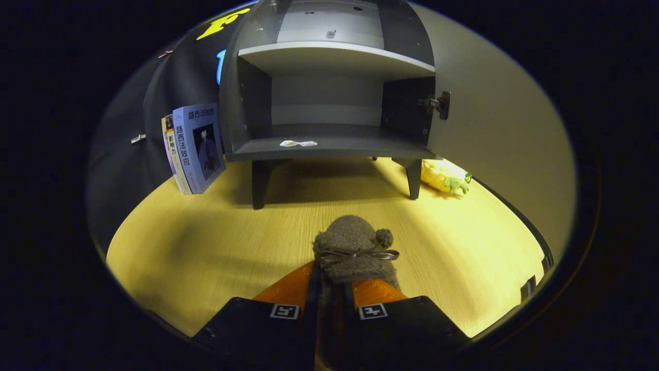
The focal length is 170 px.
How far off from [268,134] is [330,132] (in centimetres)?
13.6

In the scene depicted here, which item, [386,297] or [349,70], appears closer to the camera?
[386,297]

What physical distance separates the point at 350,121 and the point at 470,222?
0.470m

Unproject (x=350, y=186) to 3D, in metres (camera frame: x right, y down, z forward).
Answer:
(0.039, -0.014, 0.382)

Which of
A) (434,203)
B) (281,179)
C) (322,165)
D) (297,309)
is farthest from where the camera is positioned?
(322,165)

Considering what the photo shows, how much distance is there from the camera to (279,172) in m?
0.426

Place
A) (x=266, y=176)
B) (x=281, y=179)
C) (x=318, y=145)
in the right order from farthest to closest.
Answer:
(x=281, y=179), (x=266, y=176), (x=318, y=145)

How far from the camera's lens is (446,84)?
17.2 centimetres

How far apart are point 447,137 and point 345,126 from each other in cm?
28.8

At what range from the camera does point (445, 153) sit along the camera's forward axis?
0.760 feet

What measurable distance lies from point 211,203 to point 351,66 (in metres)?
0.455

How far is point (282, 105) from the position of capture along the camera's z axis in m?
0.427

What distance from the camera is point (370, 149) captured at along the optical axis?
0.249m

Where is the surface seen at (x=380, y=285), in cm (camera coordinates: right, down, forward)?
(3.3, 7.4, 9.8)

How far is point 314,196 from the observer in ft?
1.116

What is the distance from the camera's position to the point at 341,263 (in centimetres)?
12.1

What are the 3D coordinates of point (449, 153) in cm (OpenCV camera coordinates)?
(19.0, -7.3, 22.1)

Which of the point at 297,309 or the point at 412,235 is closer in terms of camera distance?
the point at 297,309

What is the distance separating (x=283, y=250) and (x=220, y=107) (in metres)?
0.257

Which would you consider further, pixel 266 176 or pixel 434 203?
pixel 434 203

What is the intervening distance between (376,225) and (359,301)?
0.201 metres

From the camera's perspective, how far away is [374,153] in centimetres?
25.0

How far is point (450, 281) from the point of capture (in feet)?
0.528
